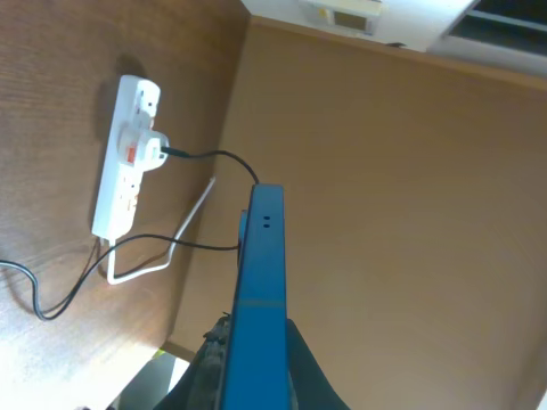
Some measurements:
Input: Distance of the surface at (350, 198) from the lens (metres)? Number only.
Output: 0.792
Input: How much distance separates the camera from the surface at (56, 279) (metres)? Number only.
Output: 0.428
Input: Depth reading at the surface at (94, 134) (metres)? Number only.
Output: 0.415
Input: What's the distance from my viewpoint to the surface at (333, 261) (metres)? Number only.
Output: 0.815
Input: How far back from the lens is the surface at (440, 313) (metres)? Number only.
Output: 0.783
Input: I'd like the distance from the camera to the surface at (443, 197). (in metres) Number only.
Output: 0.755
Input: Please tell me the depth of the surface at (495, 81) as seen from the camera. (in metres) Number only.
Output: 0.715
